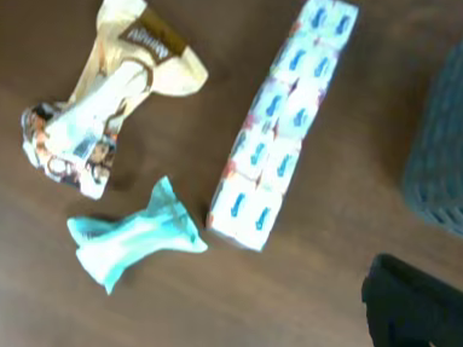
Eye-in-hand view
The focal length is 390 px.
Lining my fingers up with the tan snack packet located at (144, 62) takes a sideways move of 3.2 centimeters to the left.
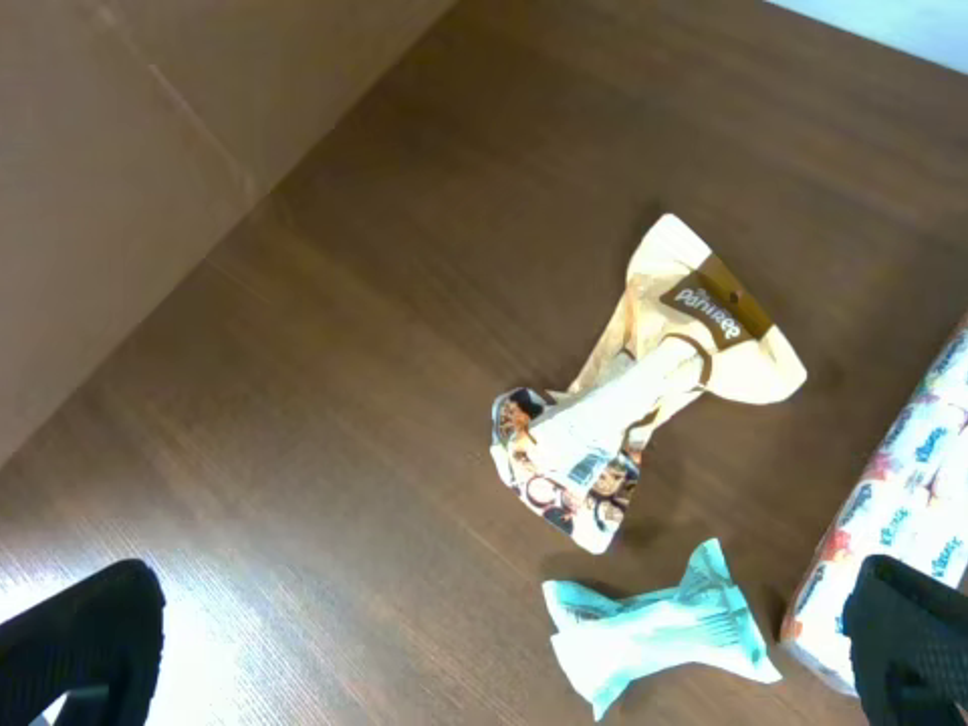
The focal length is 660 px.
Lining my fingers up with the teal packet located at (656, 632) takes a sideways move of 7.1 centimeters to the right.
